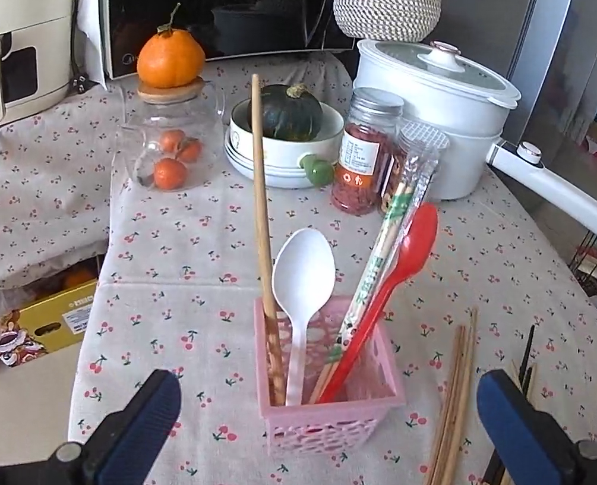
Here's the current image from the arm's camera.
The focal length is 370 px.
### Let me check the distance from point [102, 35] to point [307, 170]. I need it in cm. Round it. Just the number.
35

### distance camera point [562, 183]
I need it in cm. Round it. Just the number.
38

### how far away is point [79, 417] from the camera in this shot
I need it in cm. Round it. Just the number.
23

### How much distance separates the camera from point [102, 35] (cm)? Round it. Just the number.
39

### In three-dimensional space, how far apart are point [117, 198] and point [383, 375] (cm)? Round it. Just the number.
44

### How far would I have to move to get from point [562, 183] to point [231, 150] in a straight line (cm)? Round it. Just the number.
43

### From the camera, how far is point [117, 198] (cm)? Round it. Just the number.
47

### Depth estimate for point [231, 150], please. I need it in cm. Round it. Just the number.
45

